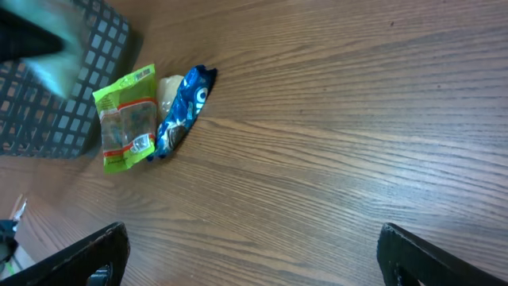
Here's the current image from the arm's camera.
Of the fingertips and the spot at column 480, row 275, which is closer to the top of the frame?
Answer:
The fingertips.
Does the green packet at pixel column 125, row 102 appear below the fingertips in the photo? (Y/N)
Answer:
N.
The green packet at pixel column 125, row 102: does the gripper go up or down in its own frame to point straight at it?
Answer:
Down.
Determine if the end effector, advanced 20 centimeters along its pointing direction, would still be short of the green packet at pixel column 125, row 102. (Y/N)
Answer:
Y.
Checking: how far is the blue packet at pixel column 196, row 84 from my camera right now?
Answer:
43 centimeters.
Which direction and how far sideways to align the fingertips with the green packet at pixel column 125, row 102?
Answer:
Left 23 centimeters.
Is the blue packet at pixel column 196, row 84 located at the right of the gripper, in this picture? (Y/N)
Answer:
N.
